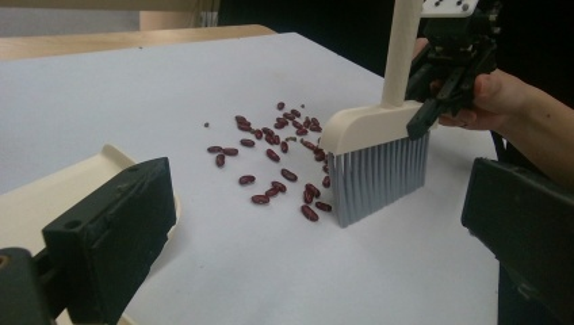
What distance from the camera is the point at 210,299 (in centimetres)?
17.8

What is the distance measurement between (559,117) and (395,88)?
236 millimetres

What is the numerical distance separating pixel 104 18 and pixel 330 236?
2.479 metres

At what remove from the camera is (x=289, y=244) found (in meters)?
0.226

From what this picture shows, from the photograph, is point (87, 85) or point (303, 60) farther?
point (303, 60)

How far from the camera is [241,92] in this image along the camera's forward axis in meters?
0.391

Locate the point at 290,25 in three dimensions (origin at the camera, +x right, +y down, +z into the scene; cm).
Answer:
(1.3, -54.0, 115.0)

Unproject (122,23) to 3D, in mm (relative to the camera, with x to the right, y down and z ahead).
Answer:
(-1171, -989, 2074)

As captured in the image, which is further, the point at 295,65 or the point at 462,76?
the point at 295,65

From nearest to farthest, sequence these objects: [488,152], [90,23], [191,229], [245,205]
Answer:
1. [191,229]
2. [245,205]
3. [488,152]
4. [90,23]

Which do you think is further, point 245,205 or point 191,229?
point 245,205

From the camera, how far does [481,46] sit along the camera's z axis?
292mm

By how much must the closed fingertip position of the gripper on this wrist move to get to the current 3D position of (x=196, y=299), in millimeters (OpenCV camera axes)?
(-64, 81, 64)

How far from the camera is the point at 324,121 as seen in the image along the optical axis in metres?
0.398

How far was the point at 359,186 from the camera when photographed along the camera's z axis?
26.4cm

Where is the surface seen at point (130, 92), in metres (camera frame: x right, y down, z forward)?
(-0.171, -0.076, 0.319)

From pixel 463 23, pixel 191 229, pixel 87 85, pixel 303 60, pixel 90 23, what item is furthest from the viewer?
pixel 90 23

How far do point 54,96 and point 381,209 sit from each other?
33.3 cm

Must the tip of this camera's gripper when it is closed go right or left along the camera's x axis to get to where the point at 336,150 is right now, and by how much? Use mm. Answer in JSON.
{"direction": "right", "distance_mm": 29}

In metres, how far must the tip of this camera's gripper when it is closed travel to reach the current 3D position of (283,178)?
0.174

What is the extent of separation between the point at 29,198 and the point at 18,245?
3.7 cm

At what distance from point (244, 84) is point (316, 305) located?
1.012ft

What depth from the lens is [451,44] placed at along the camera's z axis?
0.972 feet

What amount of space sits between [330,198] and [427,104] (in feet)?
0.429

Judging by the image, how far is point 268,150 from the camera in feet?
0.993

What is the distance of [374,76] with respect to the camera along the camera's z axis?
2.010ft

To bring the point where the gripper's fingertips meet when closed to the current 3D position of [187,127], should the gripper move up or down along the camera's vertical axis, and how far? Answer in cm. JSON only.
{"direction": "up", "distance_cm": 3.7}
